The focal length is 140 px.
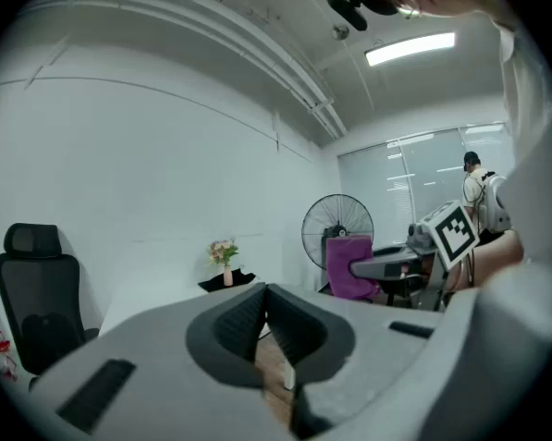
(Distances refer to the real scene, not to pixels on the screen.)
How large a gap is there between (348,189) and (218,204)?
2261 mm

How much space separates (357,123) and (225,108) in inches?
98.82

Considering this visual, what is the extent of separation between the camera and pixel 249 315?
0.269ft

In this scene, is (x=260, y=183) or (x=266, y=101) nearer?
(x=260, y=183)

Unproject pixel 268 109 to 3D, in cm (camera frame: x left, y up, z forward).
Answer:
(8.7, 150.7, 158.1)

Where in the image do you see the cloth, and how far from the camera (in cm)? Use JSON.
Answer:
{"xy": [339, 256], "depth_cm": 20.7}

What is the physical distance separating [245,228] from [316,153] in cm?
217.2

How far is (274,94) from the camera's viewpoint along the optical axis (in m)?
1.721

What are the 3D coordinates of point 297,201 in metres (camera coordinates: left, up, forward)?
(-0.278, 0.252, 1.794)

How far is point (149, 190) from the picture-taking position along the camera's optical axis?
64.7 cm

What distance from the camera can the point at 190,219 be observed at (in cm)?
83.2

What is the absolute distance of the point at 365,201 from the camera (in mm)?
2156

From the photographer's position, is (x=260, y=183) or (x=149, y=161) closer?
(x=149, y=161)

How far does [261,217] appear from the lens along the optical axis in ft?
4.282

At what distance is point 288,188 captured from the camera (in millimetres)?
1688

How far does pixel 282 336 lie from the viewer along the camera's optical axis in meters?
0.084

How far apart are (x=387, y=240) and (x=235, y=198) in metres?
2.308

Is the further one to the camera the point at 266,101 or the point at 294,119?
the point at 294,119
